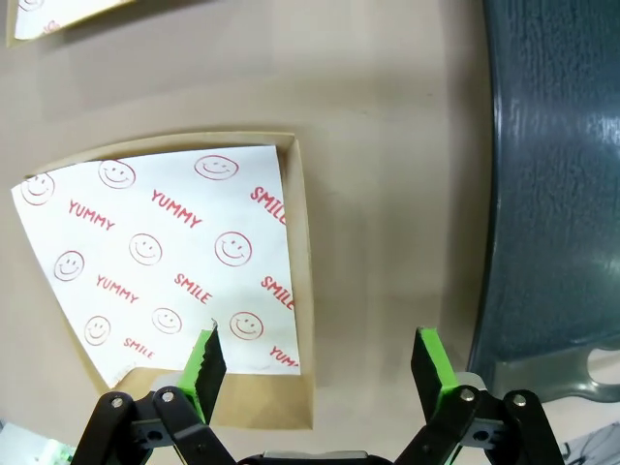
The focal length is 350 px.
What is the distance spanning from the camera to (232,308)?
0.560ft

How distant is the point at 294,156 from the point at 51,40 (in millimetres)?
145

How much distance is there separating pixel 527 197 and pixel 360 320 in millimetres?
101

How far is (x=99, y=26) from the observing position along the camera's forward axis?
12.2 centimetres

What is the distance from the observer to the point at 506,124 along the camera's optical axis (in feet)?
0.431

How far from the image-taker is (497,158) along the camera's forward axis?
0.448ft

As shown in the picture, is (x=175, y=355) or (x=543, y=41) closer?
(x=543, y=41)

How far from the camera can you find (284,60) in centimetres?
13.1

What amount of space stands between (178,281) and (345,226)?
0.283 ft

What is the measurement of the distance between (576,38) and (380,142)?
4.51 inches

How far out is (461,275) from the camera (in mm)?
163

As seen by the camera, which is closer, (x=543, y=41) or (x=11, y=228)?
(x=543, y=41)

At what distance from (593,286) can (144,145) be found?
24.8 cm

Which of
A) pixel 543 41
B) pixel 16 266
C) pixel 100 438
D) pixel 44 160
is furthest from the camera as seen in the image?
pixel 16 266

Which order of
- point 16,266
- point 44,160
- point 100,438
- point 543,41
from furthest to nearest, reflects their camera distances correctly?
point 16,266 → point 44,160 → point 543,41 → point 100,438

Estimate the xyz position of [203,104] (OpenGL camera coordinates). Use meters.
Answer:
(-0.047, 0.058, -0.137)

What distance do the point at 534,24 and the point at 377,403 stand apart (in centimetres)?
21.7

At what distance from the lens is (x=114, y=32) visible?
0.407ft

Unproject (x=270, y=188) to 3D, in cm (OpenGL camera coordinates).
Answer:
(-1.8, 2.2, -14.5)

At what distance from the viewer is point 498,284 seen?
158 mm

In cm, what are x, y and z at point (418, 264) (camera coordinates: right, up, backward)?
(4.9, -1.2, -16.1)

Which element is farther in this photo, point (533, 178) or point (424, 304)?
point (424, 304)

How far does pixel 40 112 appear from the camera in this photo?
0.449ft
